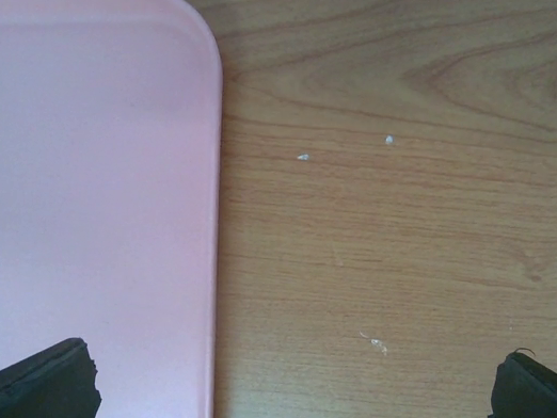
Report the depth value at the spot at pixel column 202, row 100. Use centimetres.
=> 17.8 cm.
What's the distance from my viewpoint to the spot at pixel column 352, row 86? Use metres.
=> 0.171 m or so.
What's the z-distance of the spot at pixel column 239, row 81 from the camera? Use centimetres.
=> Its depth is about 17.7 cm.
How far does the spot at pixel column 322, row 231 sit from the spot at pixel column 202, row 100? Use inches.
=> Approximately 2.9 in.
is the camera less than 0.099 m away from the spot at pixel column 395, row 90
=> no
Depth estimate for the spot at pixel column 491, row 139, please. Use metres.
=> About 0.163 m.
